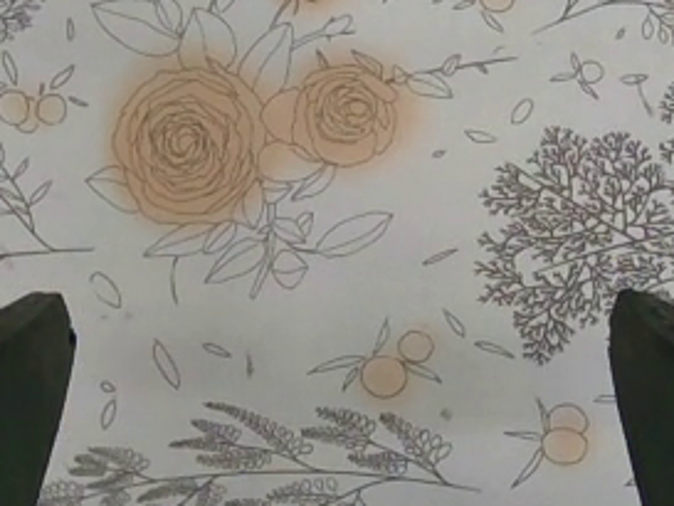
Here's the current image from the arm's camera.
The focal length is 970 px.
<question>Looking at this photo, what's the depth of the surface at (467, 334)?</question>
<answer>Depth: 24.4cm.</answer>
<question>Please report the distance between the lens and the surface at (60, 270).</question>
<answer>Roughly 25.3cm.</answer>
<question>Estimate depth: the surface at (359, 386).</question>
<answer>About 24.6cm from the camera.</answer>
